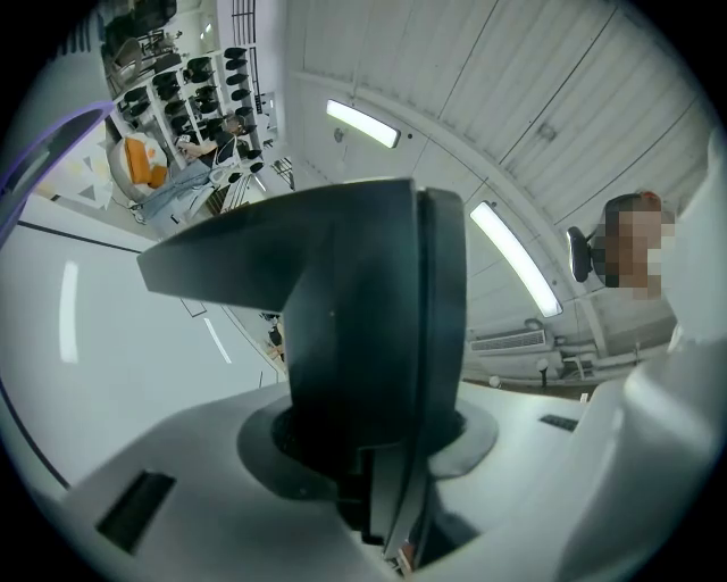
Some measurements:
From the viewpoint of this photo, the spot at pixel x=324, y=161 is 305 cm away.
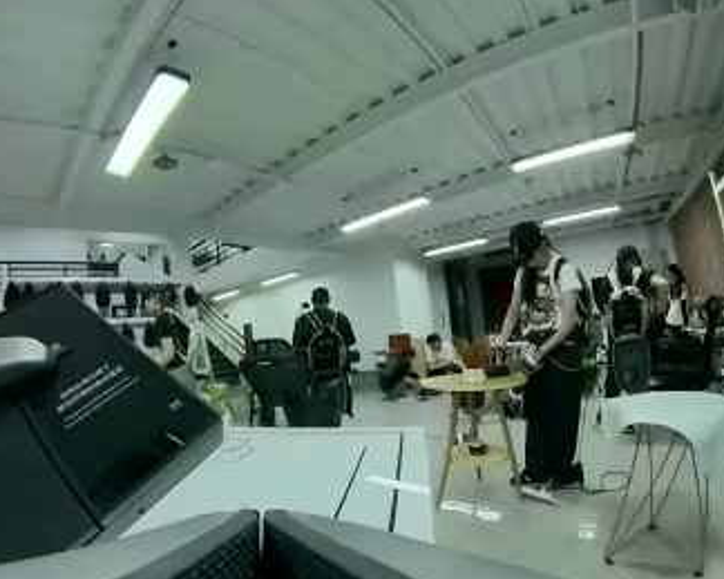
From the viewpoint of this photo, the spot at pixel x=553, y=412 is 207 cm away.
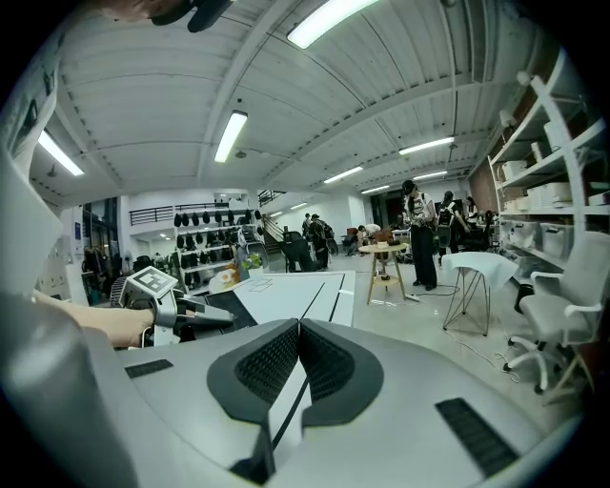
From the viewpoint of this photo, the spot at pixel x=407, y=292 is 189 cm away.
